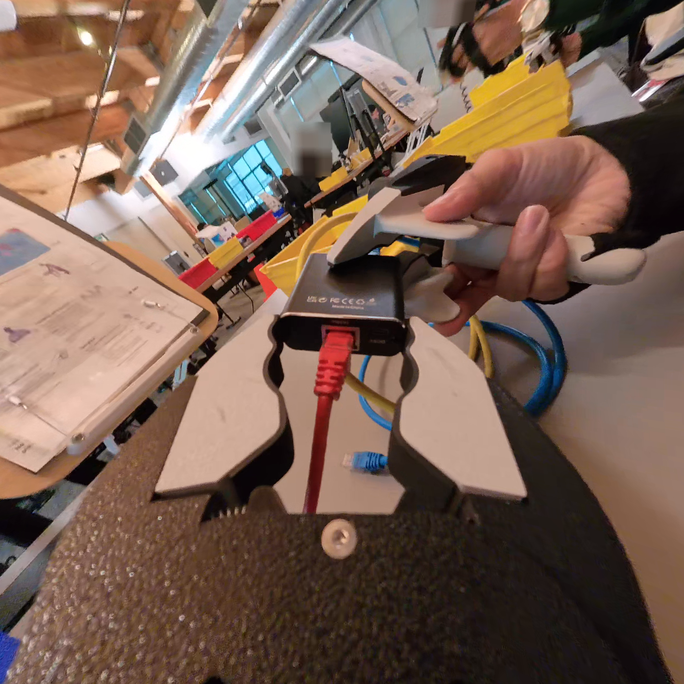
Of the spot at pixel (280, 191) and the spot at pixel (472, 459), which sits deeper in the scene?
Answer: The spot at pixel (280, 191).
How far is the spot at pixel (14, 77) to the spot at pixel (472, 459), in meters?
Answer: About 5.484 meters.
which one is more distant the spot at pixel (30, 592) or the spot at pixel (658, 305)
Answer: The spot at pixel (30, 592).
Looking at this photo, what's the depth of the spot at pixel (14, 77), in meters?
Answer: About 3.090 meters.
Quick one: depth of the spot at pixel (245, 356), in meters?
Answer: About 0.098 meters.
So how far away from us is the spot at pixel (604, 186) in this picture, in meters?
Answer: About 0.163 meters.
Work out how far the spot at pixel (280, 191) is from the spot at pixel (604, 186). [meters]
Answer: About 5.317 meters.
